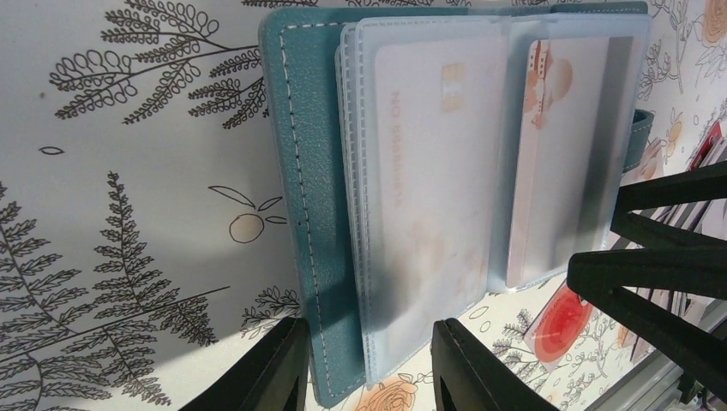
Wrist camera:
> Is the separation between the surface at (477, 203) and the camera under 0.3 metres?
yes
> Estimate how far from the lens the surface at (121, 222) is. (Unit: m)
Approximately 0.077 metres.
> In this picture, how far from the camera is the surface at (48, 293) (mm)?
74 millimetres.
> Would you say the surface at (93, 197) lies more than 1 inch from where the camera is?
yes
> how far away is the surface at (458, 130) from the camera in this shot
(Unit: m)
About 0.096 metres.
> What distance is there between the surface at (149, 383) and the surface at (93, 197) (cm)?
That's roughly 4.9 centimetres.
